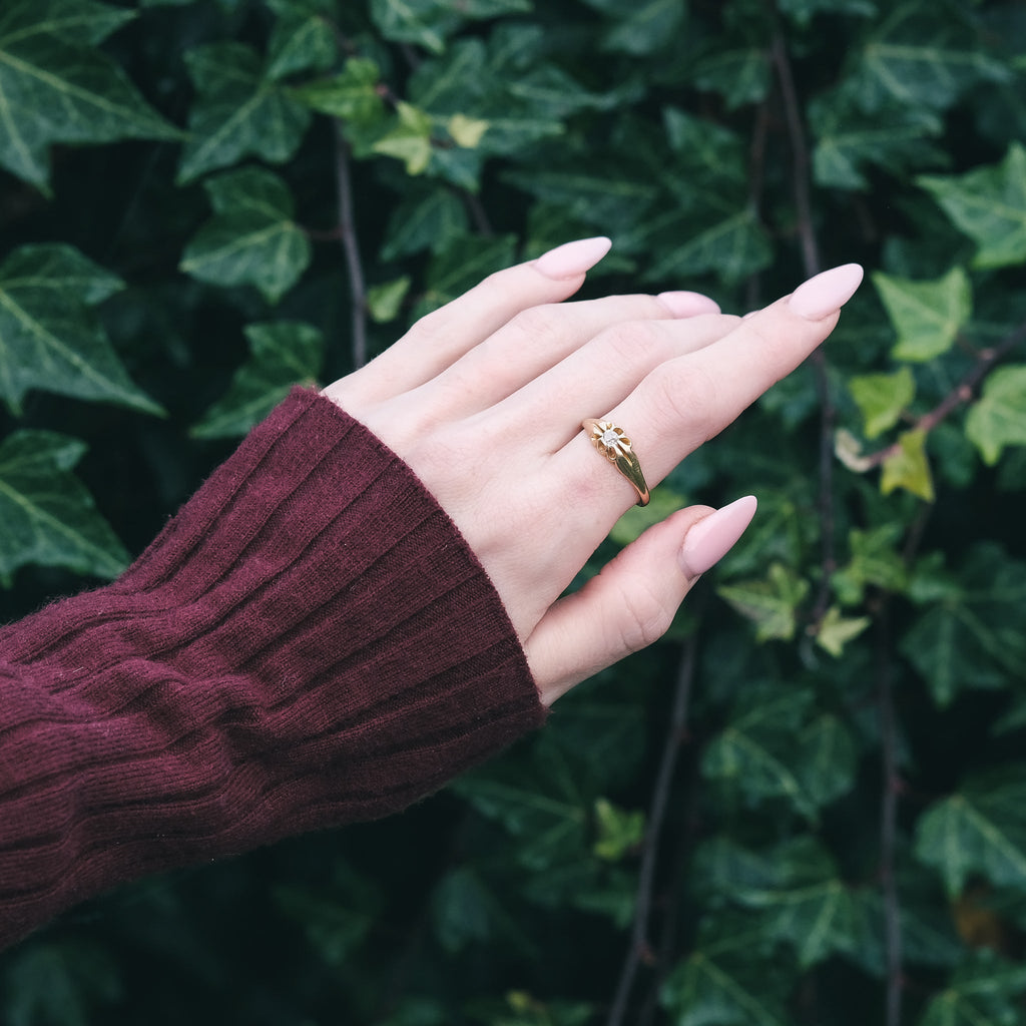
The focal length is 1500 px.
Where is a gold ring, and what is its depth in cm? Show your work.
Pixel: (617, 454)
Edge pixels: (592, 420), (649, 497)
Apparent span = sqrt((649 - 592)^2 + (497 - 420)^2) = 96 px
Actual span ≈ 1.9 cm
Depth = focal length * actual span / apparent span = 1500 * 1.9 / 96 = 29.7 cm
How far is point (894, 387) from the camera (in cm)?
34.4
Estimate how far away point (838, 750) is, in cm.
39.3
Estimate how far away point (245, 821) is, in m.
0.292
